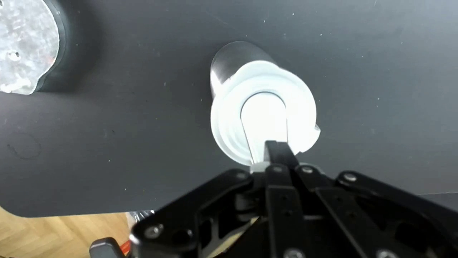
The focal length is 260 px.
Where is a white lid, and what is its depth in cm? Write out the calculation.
Pixel: (259, 77)
Opposite edges: (211, 123), (313, 98)
Size in the image = √((313 - 211)² + (123 - 98)²) = 105 px
Physical size ≈ 8.4 cm
Distance from the camera = focal length × physical size / size in the image = 260 × 8.4 / 105 = 20.8 cm
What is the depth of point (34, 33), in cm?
38.0
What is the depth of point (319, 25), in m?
0.412
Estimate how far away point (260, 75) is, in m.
0.199
